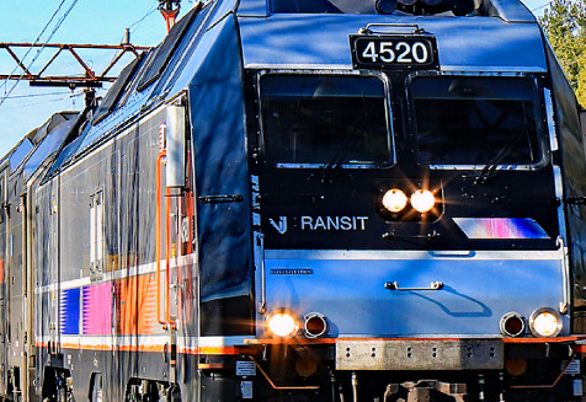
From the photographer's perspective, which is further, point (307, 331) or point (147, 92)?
point (147, 92)

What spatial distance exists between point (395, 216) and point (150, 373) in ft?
10.8

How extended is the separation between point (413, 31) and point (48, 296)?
9548 millimetres

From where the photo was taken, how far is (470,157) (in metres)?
12.3

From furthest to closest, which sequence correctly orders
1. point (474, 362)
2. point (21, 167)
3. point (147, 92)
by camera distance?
point (21, 167)
point (147, 92)
point (474, 362)

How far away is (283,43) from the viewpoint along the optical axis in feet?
40.8

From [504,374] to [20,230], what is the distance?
13.1 meters

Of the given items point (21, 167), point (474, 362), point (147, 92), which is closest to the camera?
point (474, 362)

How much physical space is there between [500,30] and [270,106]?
6.76 ft

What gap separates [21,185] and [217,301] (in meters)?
12.7

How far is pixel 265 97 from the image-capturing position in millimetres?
12213

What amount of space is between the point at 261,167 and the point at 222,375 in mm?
1592

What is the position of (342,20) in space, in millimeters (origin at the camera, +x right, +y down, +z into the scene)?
(401, -1452, 12688)

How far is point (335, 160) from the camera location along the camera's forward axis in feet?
39.8

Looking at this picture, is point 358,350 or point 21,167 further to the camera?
point 21,167

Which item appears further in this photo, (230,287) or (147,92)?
(147,92)

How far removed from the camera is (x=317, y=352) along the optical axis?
1173 centimetres

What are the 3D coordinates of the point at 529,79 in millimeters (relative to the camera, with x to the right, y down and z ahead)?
(1893, -976, 12545)

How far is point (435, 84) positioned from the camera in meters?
12.5

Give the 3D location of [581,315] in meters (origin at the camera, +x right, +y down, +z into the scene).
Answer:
(2.25, 0.89, 12.16)

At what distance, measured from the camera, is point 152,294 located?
1386cm

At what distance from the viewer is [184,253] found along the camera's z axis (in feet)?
40.6

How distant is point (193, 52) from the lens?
43.0 feet
